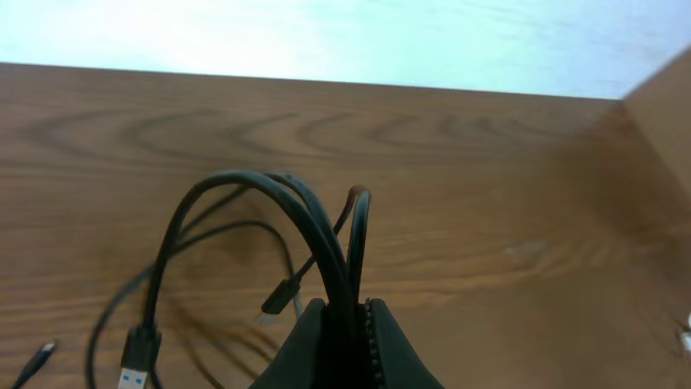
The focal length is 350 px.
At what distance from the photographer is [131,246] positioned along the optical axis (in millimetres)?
341

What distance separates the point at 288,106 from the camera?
0.491m

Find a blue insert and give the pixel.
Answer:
(126,377)

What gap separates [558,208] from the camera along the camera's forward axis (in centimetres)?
57.1

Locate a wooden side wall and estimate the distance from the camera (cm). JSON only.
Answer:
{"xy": [661, 108], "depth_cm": 75.4}

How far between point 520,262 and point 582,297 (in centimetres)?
10.5

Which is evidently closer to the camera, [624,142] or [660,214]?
[660,214]

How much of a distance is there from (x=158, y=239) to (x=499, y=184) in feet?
1.569

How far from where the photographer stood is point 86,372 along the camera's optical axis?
11.21 inches

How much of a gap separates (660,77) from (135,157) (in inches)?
39.51

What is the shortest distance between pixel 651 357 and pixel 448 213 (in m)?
0.344

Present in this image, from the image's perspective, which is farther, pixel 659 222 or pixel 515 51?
pixel 659 222

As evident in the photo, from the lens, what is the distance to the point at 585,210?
59.1 centimetres

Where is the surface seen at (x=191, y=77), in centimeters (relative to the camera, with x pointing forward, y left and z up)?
(46.2, 20.8, 15.6)

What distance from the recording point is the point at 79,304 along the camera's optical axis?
0.305 metres

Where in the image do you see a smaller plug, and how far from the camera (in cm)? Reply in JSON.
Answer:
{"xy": [283, 293], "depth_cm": 36.6}

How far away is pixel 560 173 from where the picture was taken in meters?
0.618

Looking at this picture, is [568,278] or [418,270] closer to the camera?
[418,270]

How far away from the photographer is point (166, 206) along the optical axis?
371mm

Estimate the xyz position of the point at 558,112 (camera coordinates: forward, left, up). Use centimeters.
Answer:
(71.2, -43.1, 16.7)
